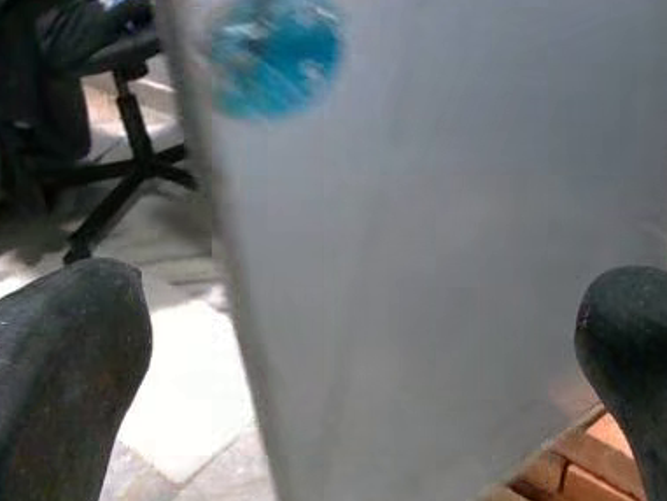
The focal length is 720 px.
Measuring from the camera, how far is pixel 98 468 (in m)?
0.086

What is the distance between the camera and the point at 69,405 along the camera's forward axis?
74 millimetres

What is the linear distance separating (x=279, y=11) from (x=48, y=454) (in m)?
0.283

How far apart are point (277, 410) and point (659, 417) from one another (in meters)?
0.374

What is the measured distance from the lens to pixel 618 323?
0.292 feet

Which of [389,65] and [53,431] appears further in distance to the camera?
[389,65]

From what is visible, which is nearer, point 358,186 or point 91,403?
point 91,403

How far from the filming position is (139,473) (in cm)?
97.1

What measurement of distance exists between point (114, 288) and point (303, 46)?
26.7cm

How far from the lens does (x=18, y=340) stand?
7.0 cm

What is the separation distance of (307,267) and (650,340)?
0.321 m

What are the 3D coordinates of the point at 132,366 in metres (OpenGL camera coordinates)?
(-0.028, -0.016, -0.097)

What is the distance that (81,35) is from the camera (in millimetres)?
1126

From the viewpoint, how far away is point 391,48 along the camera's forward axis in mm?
364

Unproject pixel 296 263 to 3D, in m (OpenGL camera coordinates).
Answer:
(-0.021, -0.007, -0.394)

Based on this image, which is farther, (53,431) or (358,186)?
(358,186)

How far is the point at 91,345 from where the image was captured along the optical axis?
80 mm

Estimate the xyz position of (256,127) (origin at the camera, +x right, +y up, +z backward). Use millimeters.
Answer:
(-37, 59, -342)

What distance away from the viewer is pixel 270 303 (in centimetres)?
39.7

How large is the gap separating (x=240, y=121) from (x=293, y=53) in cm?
4.0

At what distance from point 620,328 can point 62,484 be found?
68 millimetres
